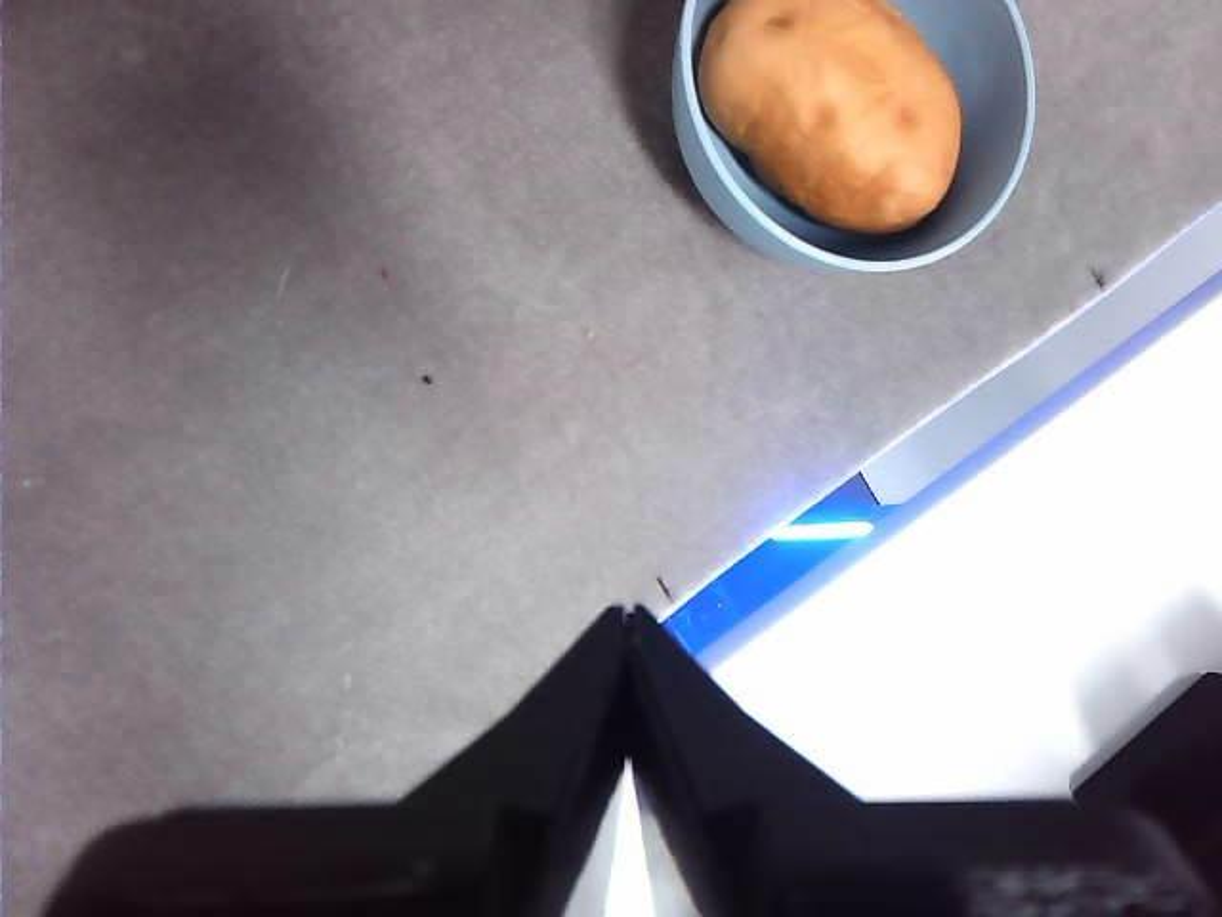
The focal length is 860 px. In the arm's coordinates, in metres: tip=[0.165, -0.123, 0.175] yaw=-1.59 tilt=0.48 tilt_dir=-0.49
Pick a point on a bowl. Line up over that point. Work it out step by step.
Bowl: at (978, 37)
Spot straight below the gripper: (512, 580)
Gap right in the picture ~ 0.151 m
Gap up in the picture ~ 0.180 m
Picture right, in the arm's axes = (cos(yaw), sin(yaw)) = (cos(-1.59), sin(-1.59)) = (-0.019, -1.000)
Picture up, in the arm's axes = (-sin(yaw), cos(yaw)) = (1.000, -0.019)
Move = gap right * picture right + gap up * picture up = 0.151 * (-0.019, -1.000) + 0.180 * (1.000, -0.019) = (0.177, -0.154) m
Target = tip + move = (0.165, -0.123) + (0.177, -0.154) = (0.342, -0.277) m
Length of the move = sqrt(0.177**2 + (-0.154)**2) = 0.235 m
Lined up before the move (within 0.02 m)? 0.235 >= 0.02, so no
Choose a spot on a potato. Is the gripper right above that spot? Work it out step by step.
Potato: at (829, 90)
Spot straight below the gripper: (512, 580)
Gap right in the picture ~ 0.091 m
Gap up in the picture ~ 0.150 m
Picture right, in the arm's axes = (cos(yaw), sin(yaw)) = (cos(-1.59), sin(-1.59)) = (-0.019, -1.000)
Picture up, in the arm's axes = (-sin(yaw), cos(yaw)) = (1.000, -0.019)
Move = gap right * picture right + gap up * picture up = 0.091 * (-0.019, -1.000) + 0.150 * (1.000, -0.019) = (0.148, -0.094) m
Target = tip + move = (0.165, -0.123) + (0.148, -0.094) = (0.313, -0.217) m
Length of the move = sqrt(0.148**2 + (-0.094)**2) = 0.175 m
Lined up (within 0.02 m)? 0.175 >= 0.02, so no
